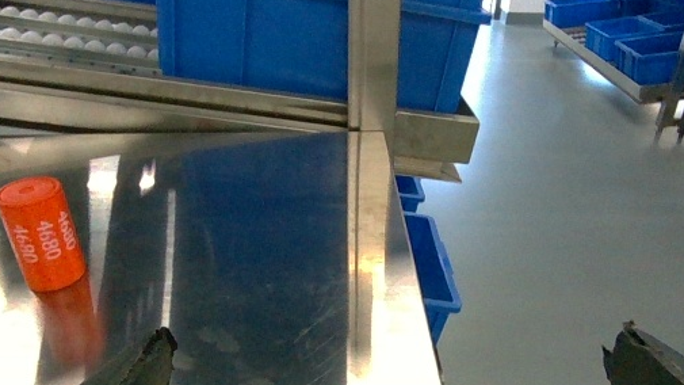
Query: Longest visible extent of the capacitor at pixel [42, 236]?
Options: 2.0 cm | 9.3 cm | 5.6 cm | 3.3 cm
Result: 9.3 cm
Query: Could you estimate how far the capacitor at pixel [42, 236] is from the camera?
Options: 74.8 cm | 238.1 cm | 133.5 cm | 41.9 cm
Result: 41.9 cm
